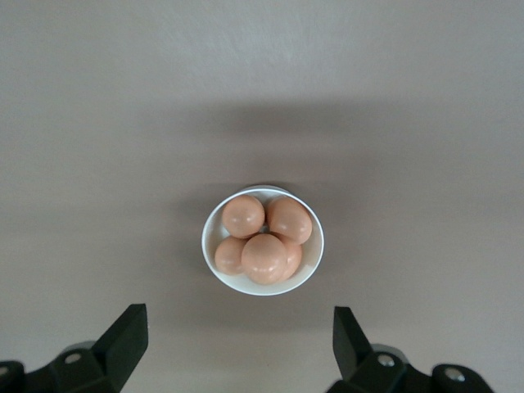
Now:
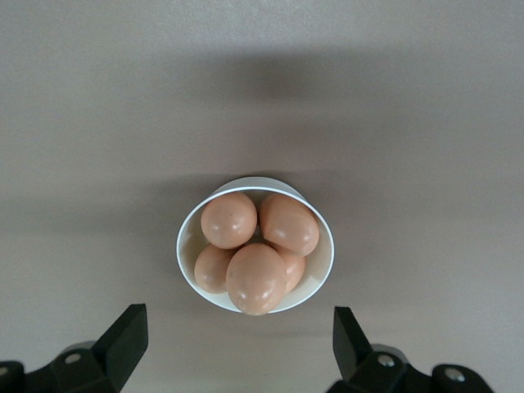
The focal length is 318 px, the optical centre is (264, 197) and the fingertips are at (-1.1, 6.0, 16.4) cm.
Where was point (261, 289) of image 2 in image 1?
[268, 264]
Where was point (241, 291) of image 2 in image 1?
[254, 266]
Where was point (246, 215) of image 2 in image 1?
[257, 212]
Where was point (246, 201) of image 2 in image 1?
[257, 202]
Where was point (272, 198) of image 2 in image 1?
[276, 200]
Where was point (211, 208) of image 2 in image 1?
[230, 205]
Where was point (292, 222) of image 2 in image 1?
[292, 217]
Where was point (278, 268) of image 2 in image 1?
[281, 251]
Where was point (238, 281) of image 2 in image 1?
[251, 259]
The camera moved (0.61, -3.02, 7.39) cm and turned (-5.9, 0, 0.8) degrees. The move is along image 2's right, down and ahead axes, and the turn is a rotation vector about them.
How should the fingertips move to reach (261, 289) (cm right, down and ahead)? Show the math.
Match in image 1: (268, 264)
Lens distortion: small
Corrected for the turn = (268, 264) rotated by (5.9, 0, -0.8) degrees = (269, 230)
Parallax in y = 230 - 289 = -59 px
Pixels from centre = 230 - 197 = 33 px
Depth = (focal length * move down - pixels from centre * move ahead) / parallax = (318 * (-3.02) - 33 * 7.39) / (-59) = (-960.36 - 243.87) / (-59) = -1204.23 / (-59) = 20.4 cm
Right of the camera = (x - centre x) * depth / focal length = (261 - 264) * 20.4 / 318 = -0.2 cm
Down from the camera = (y - centre y) * depth / focal length = (289 - 197) * 20.4 / 318 = 5.9 cm
From the fingertips = (right, down, depth) - fingertips = (-0.2, 5.9, 20.4) - (-1.1, 6.0, 16.4) = (0.9, -0.1, 4.0) cm
Would closing now pinch that exact spot? no
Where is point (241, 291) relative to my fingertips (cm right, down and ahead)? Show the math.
Match in image 1: (254, 266)
Lens distortion: small
Corrected for the turn = (254, 266) rotated by (5.9, 0, -0.8) degrees = (255, 232)
Parallax in y = 232 - 291 = -59 px
Pixels from centre = 232 - 197 = 35 px
Depth = (focal length * move down - pixels from centre * move ahead) / parallax = (318 * (-3.02) - 35 * 7.39) / (-59) = (-960.36 - 258.65) / (-59) = -1219.01 / (-59) = 20.7 cm
Right of the camera = (x - centre x) * depth / focal length = (241 - 264) * 20.7 / 318 = -1.5 cm
Down from the camera = (y - centre y) * depth / focal length = (291 - 197) * 20.7 / 318 = 6.1 cm
From the fingertips = (right, down, depth) - fingertips = (-1.5, 6.1, 20.7) - (-1.1, 6.0, 16.4) = (-0.4, 0.1, 4.3) cm
Would closing now pinch that exact spot? no
